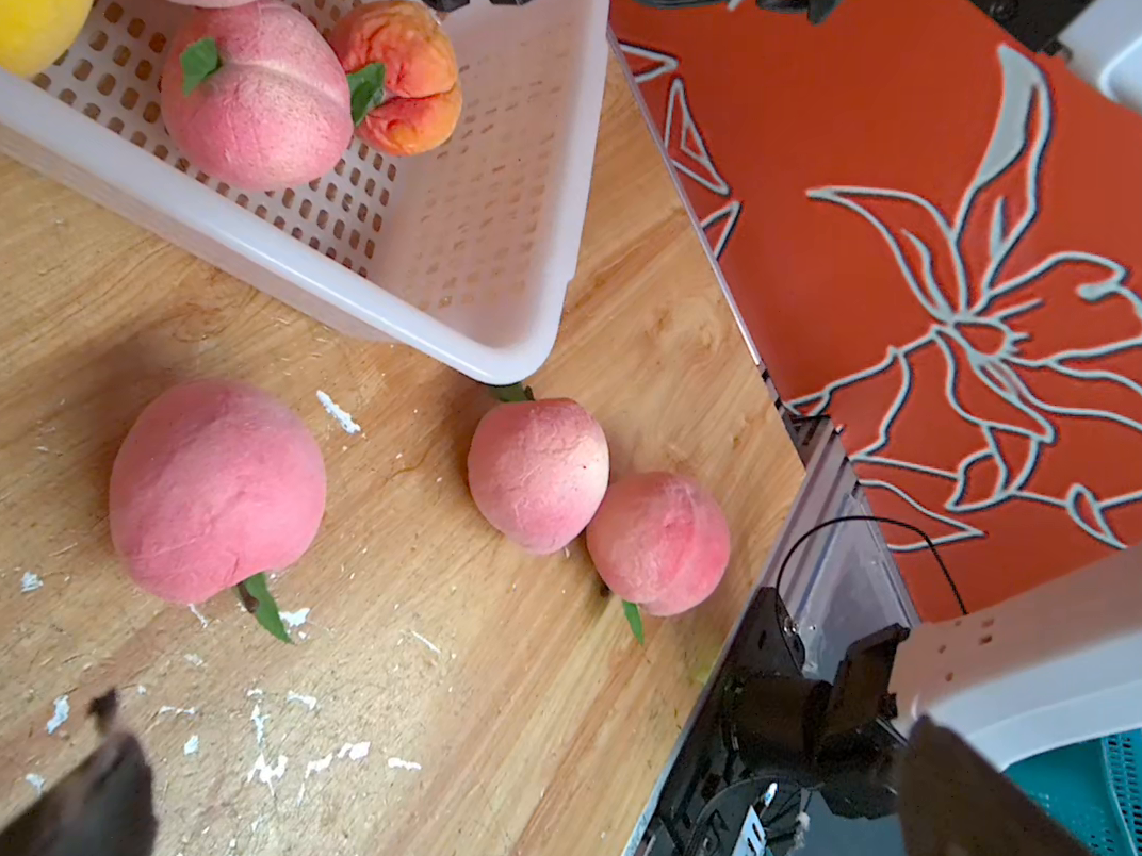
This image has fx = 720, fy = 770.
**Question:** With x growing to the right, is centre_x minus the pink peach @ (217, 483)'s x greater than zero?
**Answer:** yes

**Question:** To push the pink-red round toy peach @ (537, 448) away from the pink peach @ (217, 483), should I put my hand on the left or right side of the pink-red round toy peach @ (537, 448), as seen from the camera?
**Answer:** left

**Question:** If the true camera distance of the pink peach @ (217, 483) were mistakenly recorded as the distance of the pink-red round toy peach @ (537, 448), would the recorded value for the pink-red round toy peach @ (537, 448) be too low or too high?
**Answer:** too low

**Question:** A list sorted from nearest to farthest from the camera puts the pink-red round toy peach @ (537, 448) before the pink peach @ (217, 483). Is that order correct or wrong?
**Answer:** wrong

